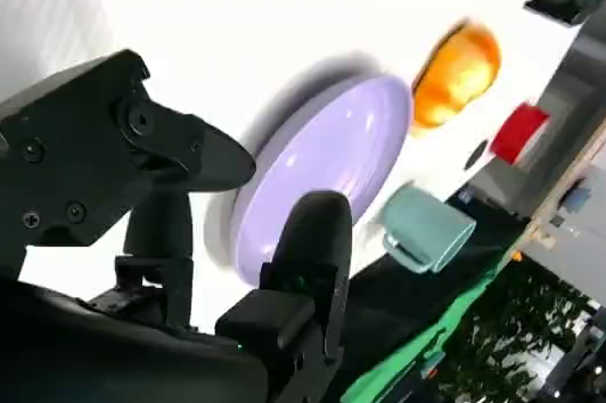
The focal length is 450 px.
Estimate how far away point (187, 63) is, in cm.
20.6
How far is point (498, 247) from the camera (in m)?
1.146
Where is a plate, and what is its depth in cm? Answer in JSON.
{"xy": [333, 159], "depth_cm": 36.7}
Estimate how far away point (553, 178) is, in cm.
206.3
